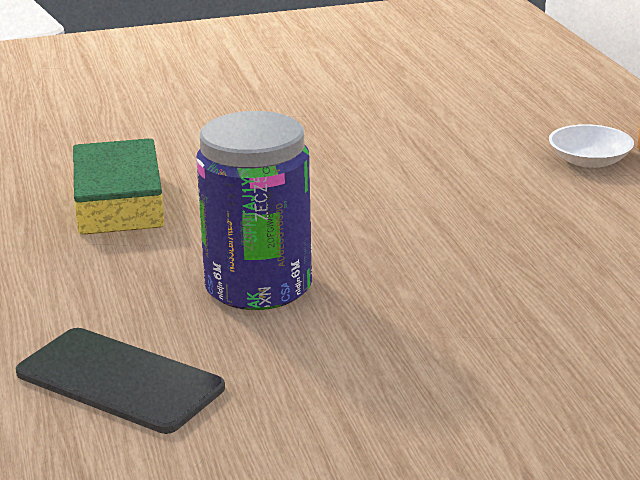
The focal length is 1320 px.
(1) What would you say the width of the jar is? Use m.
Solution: 0.08 m or so.
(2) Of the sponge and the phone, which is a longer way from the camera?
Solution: The sponge, by depth.
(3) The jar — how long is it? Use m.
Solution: Around 0.15 m long.
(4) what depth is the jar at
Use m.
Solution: About 0.97 m from the camera.
